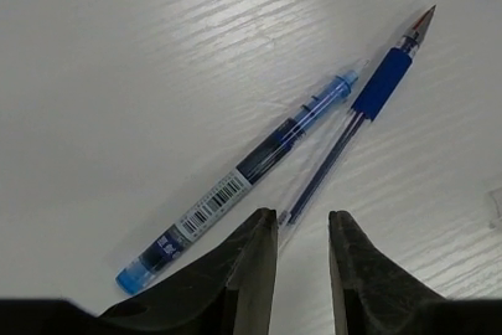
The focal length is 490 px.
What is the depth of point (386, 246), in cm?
19.1
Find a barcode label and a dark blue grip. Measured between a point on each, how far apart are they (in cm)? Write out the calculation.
Barcode label: pixel (232, 186), depth ≈ 17.6 cm
Dark blue grip: pixel (397, 62), depth ≈ 18.8 cm
Offset across the image ≈ 7.8 cm
Depth offset = 18.8 - 17.6 = 1.2 cm
Total distance = √(offset across the image² + depth offset²) = √(7.8² + 1.2²) = 7.9 cm
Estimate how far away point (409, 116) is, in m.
0.194
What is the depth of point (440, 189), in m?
0.196
